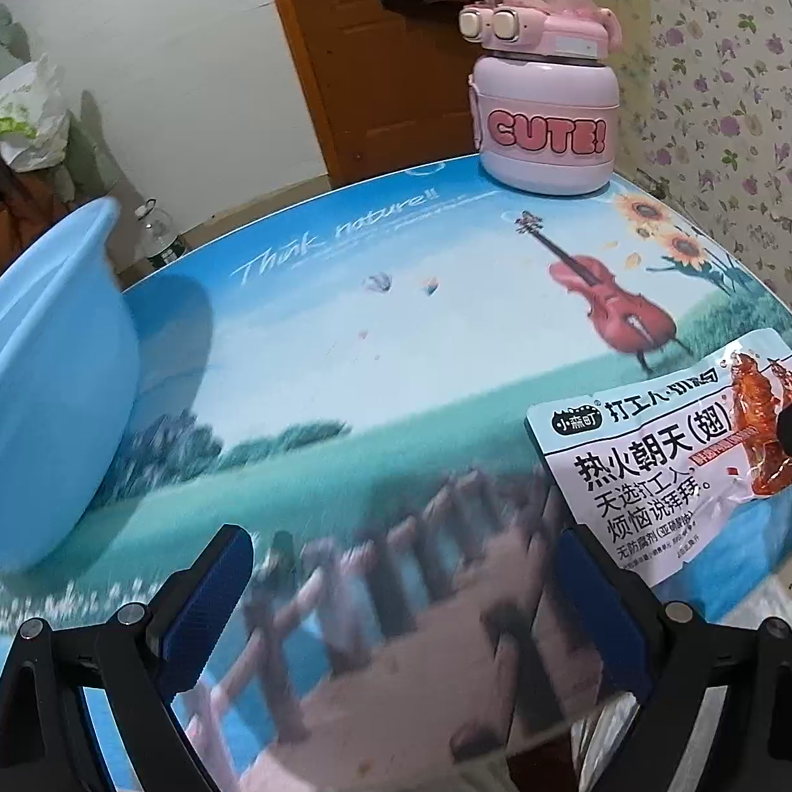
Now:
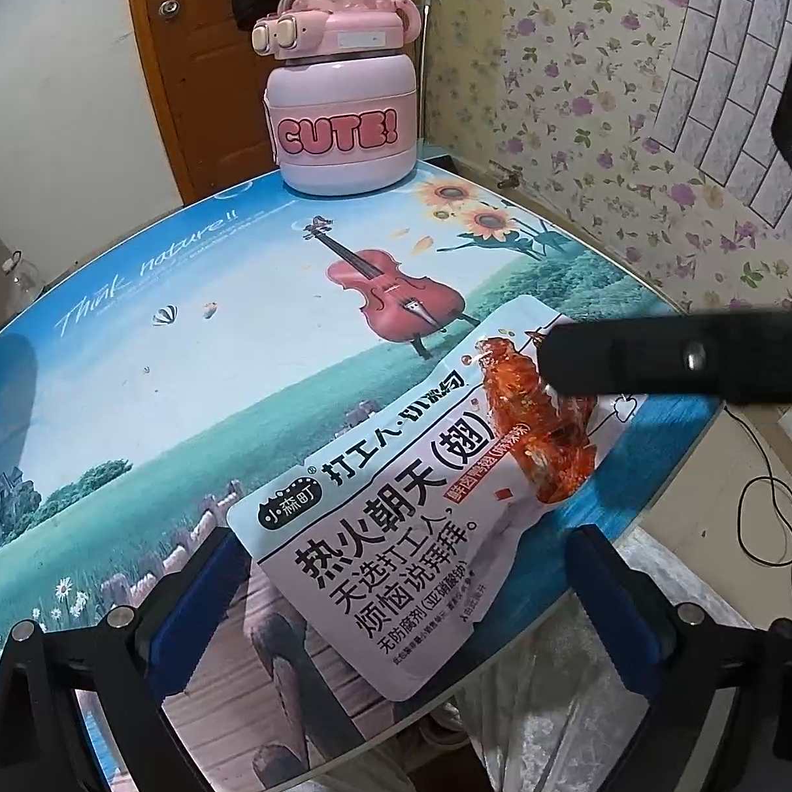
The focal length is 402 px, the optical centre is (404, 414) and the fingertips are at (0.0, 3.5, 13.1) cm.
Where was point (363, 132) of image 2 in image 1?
[576, 138]
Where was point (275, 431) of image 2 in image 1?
[516, 420]
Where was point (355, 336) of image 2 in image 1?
[581, 342]
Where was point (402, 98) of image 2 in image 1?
[609, 110]
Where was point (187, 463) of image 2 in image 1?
[420, 437]
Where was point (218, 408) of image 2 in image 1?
[450, 388]
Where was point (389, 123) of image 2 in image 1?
[599, 133]
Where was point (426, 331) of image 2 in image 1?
[646, 348]
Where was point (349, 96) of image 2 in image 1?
[564, 100]
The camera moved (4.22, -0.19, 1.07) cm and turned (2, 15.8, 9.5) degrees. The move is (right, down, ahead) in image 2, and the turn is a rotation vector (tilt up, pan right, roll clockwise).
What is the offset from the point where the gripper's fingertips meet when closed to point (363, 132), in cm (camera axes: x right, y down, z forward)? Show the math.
Same point in image 1: (576, 138)
Lens distortion: too large to triangulate
Depth by eye ≈ 20.0 cm
Right of the camera ≈ -2.5 cm
Down from the camera ≈ -17.2 cm
Offset = (right, down, depth) - fingertips = (-2.5, -17.2, 20.0) - (0.0, 3.5, 13.1) = (-2.5, -20.7, 6.9) cm
Is that point where the fingertips would close? no
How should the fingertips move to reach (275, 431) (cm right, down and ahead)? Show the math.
Same point in image 1: (516, 420)
Lens distortion: small
Corrected for the turn = (516, 420) rotated by (-2, -15.8, -9.5) degrees = (403, 425)
Parallax in x = 403 - 275 = 128 px
Pixels from centre = 403 - 404 = -1 px
Depth = (focal length × move right - pixels from centre × move ahead) / parallax = (402 × 4.22 - (-1) × 1.07) / 128 = (1696.44 - (-1.07)) / 128 = 1697.51 / 128 = 13.3 cm
Right of the camera = (x - centre x) × depth / focal length = (275 - 404) × 13.3 / 402 = -4.3 cm
Down from the camera = (y - centre y) × depth / focal length = (431 - 414) × 13.3 / 402 = 0.6 cm
Offset = (right, down, depth) - fingertips = (-4.3, 0.6, 13.3) - (0.0, 3.5, 13.1) = (-4.3, -2.9, 0.2) cm
Is that point where the fingertips would close? no
